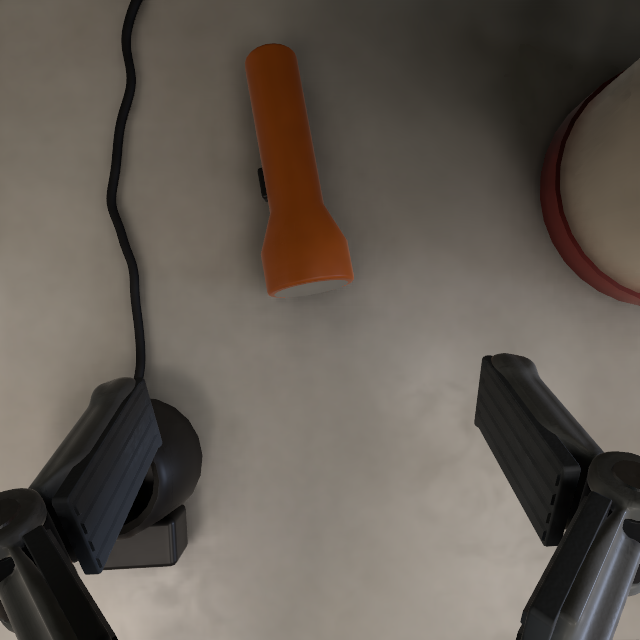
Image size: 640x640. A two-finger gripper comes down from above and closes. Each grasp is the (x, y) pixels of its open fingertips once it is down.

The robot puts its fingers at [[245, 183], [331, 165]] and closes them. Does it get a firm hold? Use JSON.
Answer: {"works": true}

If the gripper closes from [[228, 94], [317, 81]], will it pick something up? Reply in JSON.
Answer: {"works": false, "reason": "off_balance"}

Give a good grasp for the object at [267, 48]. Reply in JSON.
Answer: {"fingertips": [[244, 185], [334, 169]]}

